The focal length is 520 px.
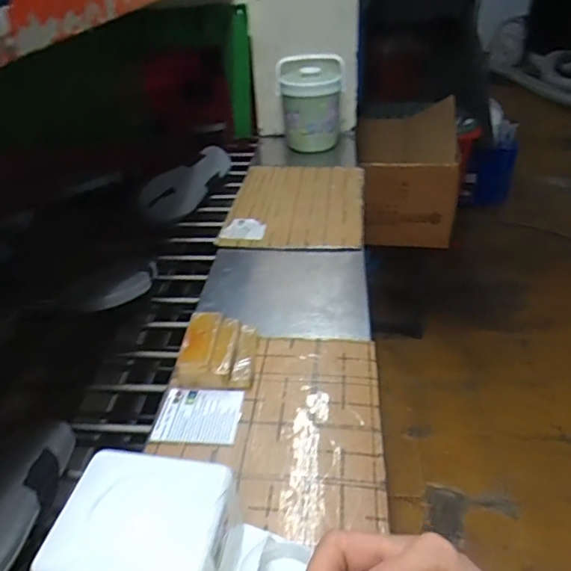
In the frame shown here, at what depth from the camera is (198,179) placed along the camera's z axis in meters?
1.149

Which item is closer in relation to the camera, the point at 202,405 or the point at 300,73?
the point at 202,405

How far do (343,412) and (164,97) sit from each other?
1176 millimetres

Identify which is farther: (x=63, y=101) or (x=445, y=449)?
(x=445, y=449)

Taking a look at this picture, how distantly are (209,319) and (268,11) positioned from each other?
2.891 ft

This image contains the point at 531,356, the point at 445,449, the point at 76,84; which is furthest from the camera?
the point at 531,356

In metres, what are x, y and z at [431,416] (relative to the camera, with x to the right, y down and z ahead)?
(0.438, 0.393, 1.570)

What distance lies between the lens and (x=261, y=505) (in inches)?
18.26

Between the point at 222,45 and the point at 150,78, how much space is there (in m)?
0.246

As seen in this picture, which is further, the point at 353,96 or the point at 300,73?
the point at 353,96

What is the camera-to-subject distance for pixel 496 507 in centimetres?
135.2

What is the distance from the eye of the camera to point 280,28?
1235mm

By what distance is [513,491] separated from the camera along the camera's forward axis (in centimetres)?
138.0

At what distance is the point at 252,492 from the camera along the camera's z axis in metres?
0.473

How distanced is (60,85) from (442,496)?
1.360 m

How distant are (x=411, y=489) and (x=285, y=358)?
94.3 cm

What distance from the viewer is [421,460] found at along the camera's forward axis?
4.779 ft

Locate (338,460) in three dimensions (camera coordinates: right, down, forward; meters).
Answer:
(0.050, 0.167, 0.501)

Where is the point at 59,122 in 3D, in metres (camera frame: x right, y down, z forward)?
(-0.526, -0.380, 1.219)

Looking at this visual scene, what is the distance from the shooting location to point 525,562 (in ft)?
4.021

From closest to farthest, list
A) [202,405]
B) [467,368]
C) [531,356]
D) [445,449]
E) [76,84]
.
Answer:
[202,405], [76,84], [445,449], [467,368], [531,356]

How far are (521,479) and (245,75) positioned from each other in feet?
4.201

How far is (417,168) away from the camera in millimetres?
1441
